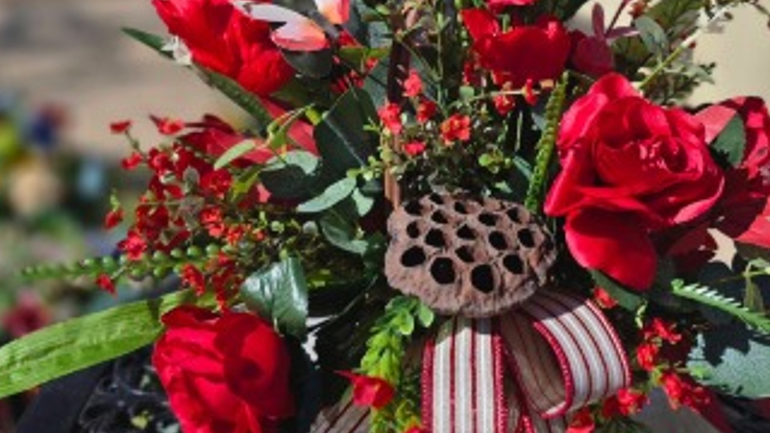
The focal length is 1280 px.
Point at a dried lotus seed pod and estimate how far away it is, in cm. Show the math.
Pixel: (468, 253)
Endpoints: (388, 246), (552, 261)
Apparent size = √((552 − 388)² + (261 − 246)²) = 165 px
True size ≈ 8.5 cm
Distance from the camera = focal length × true size / apparent size = 1280 × 8.5 / 165 = 65.9 cm
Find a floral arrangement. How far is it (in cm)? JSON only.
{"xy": [475, 140], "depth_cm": 73.0}
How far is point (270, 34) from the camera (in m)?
0.734
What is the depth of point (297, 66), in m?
0.739
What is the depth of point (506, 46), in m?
0.687
